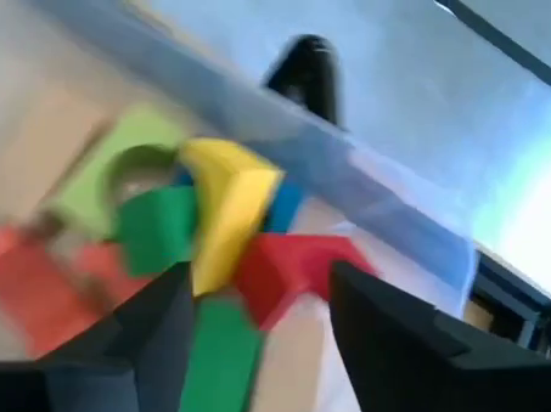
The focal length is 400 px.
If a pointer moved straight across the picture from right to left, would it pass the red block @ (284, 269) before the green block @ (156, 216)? yes
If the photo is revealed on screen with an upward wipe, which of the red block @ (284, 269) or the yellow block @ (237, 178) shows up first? the red block
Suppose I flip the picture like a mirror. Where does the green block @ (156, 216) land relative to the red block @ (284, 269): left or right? right
